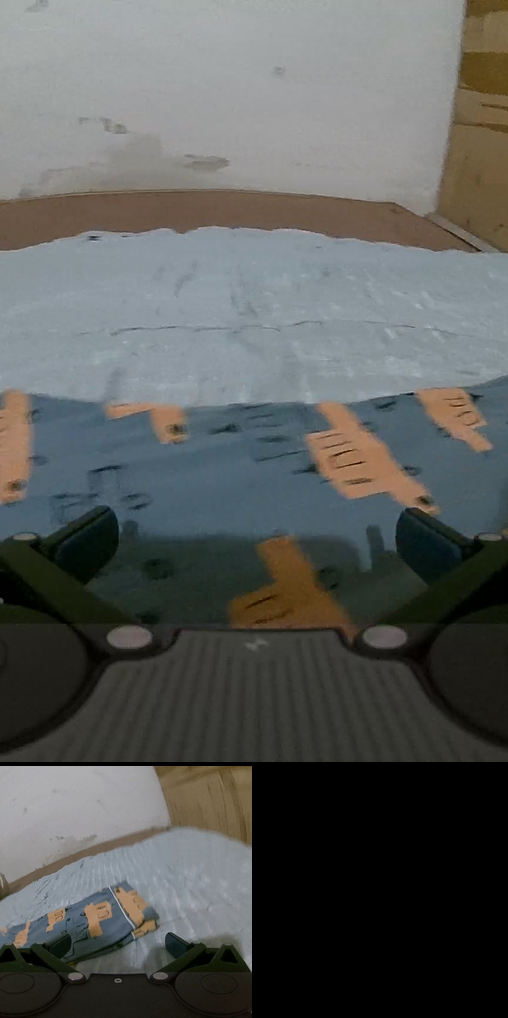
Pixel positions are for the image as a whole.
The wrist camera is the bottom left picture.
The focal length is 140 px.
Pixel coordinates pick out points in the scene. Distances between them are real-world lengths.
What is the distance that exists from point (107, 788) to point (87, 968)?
1441 millimetres

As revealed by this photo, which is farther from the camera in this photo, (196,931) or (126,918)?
(126,918)

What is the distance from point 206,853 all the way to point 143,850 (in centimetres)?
21.0

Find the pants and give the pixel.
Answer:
[85, 921]

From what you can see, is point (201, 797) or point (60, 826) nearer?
point (201, 797)

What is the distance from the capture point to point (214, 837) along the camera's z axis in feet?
1.280

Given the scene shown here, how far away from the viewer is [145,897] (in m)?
0.239

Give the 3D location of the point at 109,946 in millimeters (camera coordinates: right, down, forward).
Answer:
(-19, 62, 156)

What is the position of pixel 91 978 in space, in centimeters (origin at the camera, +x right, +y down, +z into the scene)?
(-1.4, 3.6, 5.2)

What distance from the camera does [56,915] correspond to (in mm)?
262

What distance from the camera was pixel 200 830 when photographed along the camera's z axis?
46.8 centimetres

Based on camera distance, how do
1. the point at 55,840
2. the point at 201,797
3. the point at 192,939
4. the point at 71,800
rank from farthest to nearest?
the point at 55,840, the point at 71,800, the point at 201,797, the point at 192,939

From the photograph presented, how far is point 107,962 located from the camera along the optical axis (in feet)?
0.455

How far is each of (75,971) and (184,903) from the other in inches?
6.76

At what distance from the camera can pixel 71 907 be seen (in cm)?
27.0

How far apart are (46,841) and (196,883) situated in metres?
1.538

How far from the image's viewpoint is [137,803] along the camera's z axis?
1.192 meters

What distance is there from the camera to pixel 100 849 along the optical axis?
3.489ft
